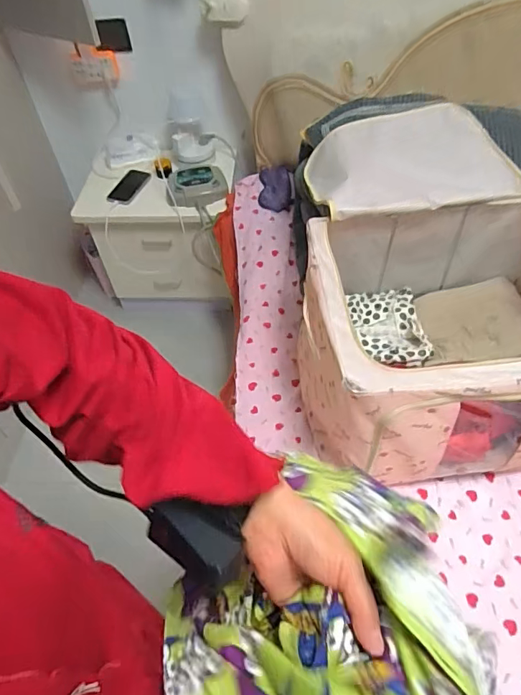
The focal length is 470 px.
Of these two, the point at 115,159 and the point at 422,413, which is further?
the point at 115,159

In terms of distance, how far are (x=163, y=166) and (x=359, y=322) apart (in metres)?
0.831

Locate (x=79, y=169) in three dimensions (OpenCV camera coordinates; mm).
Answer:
(-605, -596, 1565)

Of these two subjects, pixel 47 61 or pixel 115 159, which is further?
pixel 115 159

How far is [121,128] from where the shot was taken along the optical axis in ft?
4.881

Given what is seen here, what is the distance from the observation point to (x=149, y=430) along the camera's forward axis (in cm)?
32.4

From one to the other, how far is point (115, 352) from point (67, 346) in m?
0.032

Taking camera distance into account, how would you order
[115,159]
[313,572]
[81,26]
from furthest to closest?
[115,159] → [81,26] → [313,572]

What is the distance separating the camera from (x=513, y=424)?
0.789 m

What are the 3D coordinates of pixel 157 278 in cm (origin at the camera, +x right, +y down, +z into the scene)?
(-34.5, -23.0, 157.0)

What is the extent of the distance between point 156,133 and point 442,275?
1003 millimetres

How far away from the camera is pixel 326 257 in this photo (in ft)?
2.704

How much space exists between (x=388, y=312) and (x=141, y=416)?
81.2 centimetres

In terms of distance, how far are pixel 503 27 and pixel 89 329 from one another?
1367mm

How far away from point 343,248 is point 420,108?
1.230 feet

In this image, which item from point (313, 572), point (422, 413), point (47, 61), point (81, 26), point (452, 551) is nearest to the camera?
point (313, 572)

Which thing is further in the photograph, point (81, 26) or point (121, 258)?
point (121, 258)

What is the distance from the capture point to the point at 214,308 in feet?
5.909

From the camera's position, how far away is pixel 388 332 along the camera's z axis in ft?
3.306

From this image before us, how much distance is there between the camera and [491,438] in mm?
809

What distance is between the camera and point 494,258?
3.279 feet

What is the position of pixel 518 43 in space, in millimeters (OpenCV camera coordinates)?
(665, -783, 1207)

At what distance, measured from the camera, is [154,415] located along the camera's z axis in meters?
0.322
